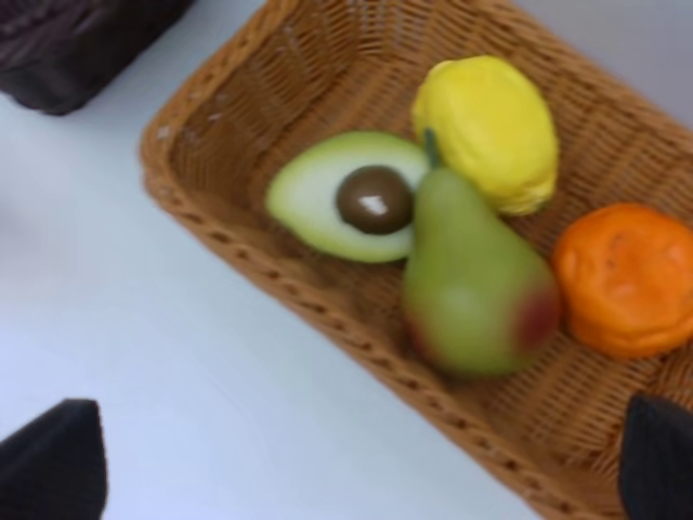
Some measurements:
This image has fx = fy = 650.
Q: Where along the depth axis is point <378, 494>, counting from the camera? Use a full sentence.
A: The z-distance from the camera to point <378, 494> is 33.1 cm.
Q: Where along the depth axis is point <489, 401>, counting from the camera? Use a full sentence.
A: The z-distance from the camera to point <489, 401> is 32.8 cm.
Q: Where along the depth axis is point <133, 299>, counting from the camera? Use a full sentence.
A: The z-distance from the camera to point <133, 299> is 34.8 cm.
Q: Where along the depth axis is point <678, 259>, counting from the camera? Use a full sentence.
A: The z-distance from the camera to point <678, 259> is 29.6 cm.
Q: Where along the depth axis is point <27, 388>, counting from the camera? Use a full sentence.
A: The z-distance from the camera to point <27, 388> is 33.1 cm.
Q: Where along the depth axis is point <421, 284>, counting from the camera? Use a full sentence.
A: The z-distance from the camera to point <421, 284> is 28.7 cm.
